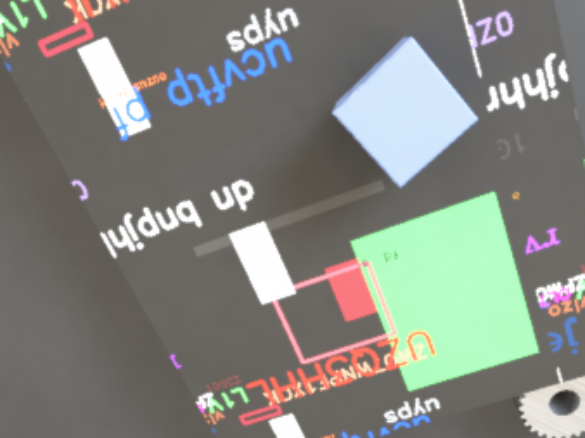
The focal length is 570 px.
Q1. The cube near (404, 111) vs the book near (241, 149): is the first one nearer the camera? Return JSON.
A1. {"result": true}

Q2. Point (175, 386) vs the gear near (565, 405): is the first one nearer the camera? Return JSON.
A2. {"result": false}

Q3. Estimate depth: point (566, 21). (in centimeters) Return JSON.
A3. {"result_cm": 19.8}

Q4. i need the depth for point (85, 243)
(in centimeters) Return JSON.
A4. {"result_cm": 24.3}

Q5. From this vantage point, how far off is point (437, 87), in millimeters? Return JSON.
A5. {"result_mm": 151}

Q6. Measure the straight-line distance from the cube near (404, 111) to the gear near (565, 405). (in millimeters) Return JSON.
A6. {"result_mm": 154}

